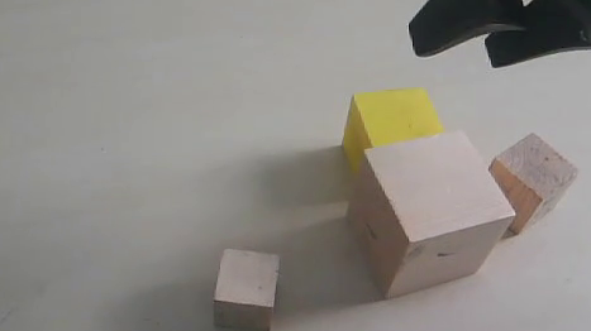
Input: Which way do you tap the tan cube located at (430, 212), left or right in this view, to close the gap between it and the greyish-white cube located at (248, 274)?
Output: left
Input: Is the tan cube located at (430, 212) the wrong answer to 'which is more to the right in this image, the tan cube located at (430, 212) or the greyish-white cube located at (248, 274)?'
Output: no
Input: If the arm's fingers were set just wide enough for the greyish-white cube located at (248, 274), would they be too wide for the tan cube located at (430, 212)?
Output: no
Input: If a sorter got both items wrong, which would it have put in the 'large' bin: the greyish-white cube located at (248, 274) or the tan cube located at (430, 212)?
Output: the greyish-white cube
